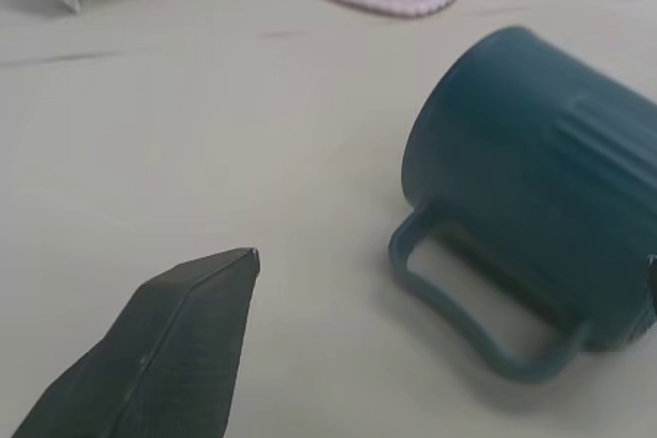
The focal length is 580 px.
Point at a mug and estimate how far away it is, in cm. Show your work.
Position in the image: (554, 176)
Endpoints: (475, 346), (624, 88)
Apparent size = √((624 - 475)² + (346 - 88)²) = 298 px
Real size ≈ 9.5 cm
Distance = focal length × real size / apparent size = 580 × 9.5 / 298 = 18.5 cm
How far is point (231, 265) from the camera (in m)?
0.089
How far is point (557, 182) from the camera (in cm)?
17.3
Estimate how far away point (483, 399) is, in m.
0.176
